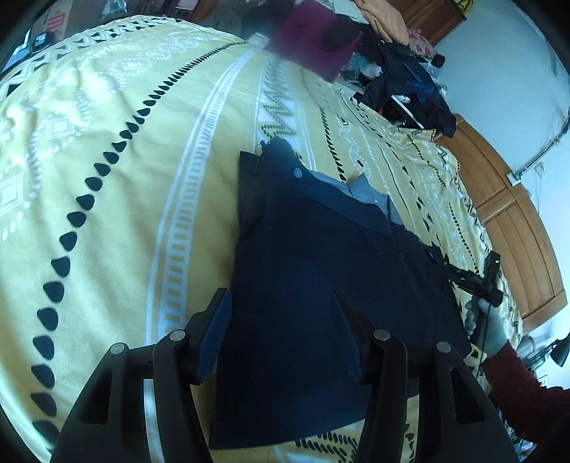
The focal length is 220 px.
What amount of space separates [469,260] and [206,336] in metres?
0.920

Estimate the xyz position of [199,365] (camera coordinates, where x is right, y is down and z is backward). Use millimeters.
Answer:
(-29, 45, -63)

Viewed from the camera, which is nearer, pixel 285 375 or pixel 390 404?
pixel 390 404

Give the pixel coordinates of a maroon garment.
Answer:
(317, 39)

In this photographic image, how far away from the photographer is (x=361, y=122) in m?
0.728

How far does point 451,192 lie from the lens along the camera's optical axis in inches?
31.52

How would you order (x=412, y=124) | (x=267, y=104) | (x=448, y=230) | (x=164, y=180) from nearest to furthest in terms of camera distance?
(x=164, y=180) → (x=267, y=104) → (x=448, y=230) → (x=412, y=124)

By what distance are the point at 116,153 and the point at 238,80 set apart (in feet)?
1.069

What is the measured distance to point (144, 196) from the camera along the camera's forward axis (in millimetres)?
146

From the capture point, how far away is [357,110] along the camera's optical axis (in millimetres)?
898

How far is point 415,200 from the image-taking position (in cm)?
57.3

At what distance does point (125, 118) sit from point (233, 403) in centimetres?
28.0

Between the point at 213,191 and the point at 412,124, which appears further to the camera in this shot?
the point at 412,124

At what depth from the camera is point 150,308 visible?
4.38 inches

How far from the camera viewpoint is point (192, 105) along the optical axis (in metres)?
0.238

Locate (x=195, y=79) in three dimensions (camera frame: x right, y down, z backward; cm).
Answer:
(-15.1, -27.1, -27.9)

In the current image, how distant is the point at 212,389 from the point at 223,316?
2.25 inches

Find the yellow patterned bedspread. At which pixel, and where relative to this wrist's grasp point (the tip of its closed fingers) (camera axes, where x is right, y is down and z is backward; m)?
(107, 178), offset (-0.145, -0.084, -0.001)

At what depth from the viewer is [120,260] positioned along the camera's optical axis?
4.47 inches
